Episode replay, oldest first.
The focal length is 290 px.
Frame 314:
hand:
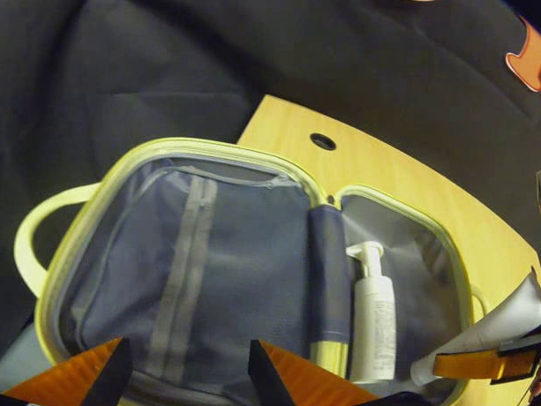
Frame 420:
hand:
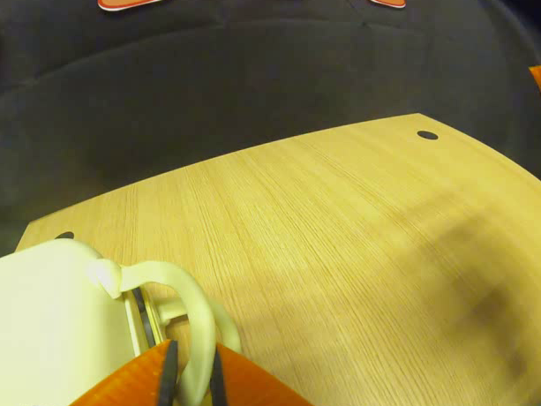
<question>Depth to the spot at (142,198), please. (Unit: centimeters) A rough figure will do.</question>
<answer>In camera coordinates, the spot at (142,198) has a depth of 50 cm.</answer>
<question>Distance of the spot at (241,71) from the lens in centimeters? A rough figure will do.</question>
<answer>The range from the camera to the spot at (241,71) is 47 cm.</answer>
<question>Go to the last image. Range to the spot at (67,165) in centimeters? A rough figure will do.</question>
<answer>The spot at (67,165) has a depth from the camera of 41 cm.</answer>
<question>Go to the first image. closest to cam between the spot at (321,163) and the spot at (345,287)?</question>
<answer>Weighing the spot at (321,163) against the spot at (345,287) for camera distance, the nearer is the spot at (345,287).</answer>
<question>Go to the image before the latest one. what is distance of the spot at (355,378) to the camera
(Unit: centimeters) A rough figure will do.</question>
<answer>Measured from the camera, the spot at (355,378) is 19 cm away.</answer>
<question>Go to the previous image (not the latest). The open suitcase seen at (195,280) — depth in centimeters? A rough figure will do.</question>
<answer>Seen from the camera, the open suitcase seen at (195,280) lies at a depth of 21 cm.</answer>
